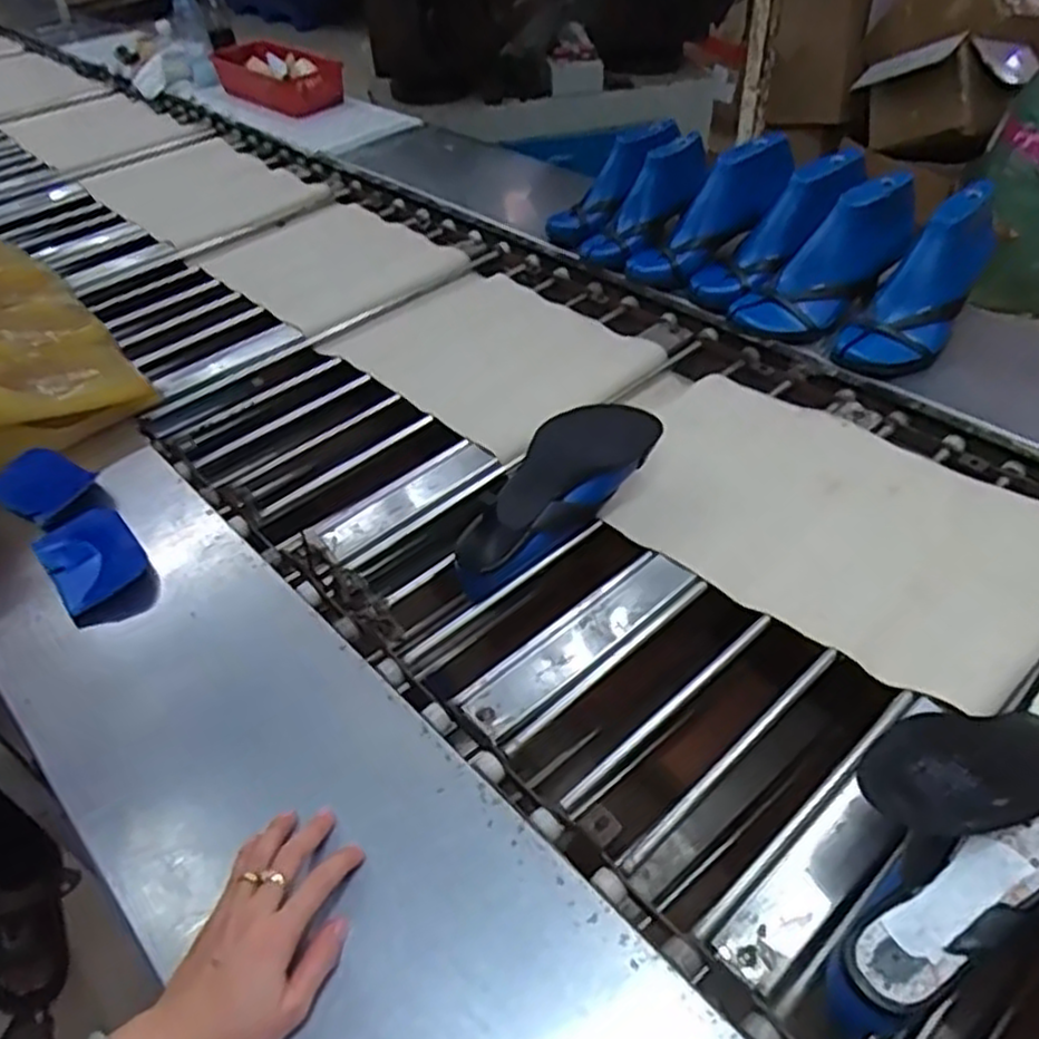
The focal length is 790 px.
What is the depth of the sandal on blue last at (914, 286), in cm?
92.6
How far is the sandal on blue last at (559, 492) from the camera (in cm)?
79.2
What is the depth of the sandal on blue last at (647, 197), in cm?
114.4
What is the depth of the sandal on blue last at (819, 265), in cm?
98.3
